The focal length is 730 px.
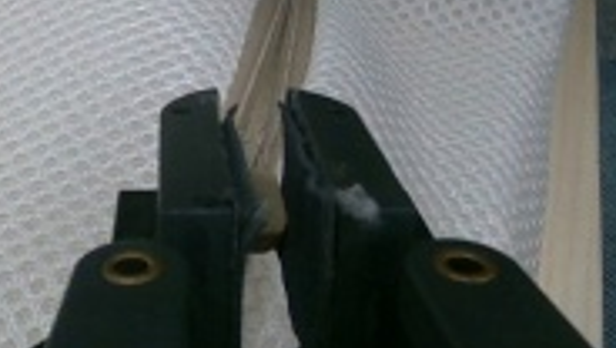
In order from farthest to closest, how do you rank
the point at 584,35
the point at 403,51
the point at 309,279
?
the point at 584,35
the point at 403,51
the point at 309,279

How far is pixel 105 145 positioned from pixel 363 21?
7.0cm

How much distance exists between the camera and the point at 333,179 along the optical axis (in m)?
0.084

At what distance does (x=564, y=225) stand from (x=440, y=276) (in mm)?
117

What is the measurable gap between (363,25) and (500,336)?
12.6cm

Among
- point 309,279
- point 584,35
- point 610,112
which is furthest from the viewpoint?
point 610,112

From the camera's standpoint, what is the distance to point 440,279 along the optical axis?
0.072 meters

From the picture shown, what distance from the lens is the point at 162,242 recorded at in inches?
3.10

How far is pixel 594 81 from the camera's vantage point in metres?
0.199

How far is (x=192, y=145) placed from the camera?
92 millimetres

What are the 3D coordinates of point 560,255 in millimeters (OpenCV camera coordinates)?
(56, 18, 177)

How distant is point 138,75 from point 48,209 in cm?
3.8

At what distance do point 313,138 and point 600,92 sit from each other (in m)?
0.213

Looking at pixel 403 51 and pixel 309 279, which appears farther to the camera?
pixel 403 51

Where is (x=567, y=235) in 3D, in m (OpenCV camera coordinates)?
(0.058, 0.014, 0.180)

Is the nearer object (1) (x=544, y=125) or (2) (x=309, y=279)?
(2) (x=309, y=279)

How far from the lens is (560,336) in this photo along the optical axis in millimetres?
66

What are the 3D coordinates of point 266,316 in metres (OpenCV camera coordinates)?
(-0.008, 0.026, 0.138)

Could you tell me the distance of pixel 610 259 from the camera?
250 mm

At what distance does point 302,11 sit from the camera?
0.596 feet

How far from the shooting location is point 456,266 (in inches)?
3.00

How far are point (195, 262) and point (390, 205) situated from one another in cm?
2.2
